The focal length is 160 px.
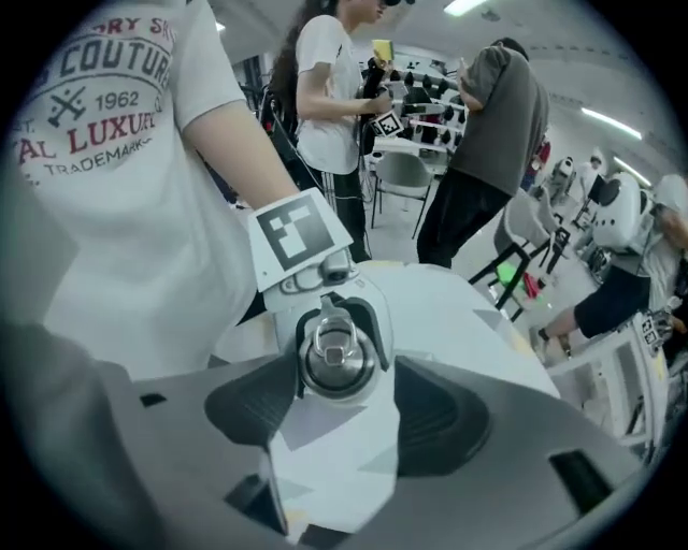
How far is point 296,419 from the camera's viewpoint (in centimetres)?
16.4

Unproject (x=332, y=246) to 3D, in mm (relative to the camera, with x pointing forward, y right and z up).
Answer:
(113, -10, 21)

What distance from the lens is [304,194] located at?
0.104 meters

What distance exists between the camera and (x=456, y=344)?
214 mm

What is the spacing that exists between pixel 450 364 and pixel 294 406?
0.230 m

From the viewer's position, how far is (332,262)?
0.385 ft

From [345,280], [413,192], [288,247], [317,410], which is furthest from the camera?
[413,192]

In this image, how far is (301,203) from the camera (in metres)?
0.103

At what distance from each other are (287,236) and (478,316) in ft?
1.064

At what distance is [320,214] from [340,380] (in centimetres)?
11.3

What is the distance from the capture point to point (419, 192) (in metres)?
1.169

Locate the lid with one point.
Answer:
(335, 361)

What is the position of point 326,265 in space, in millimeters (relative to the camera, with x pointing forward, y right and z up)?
(117, -15, 7)

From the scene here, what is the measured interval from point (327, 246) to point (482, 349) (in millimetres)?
285

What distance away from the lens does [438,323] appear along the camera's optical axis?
23.9 cm

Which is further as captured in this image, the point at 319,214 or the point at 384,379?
the point at 384,379

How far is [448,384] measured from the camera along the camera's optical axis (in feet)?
0.183

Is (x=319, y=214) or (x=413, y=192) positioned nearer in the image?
(x=319, y=214)
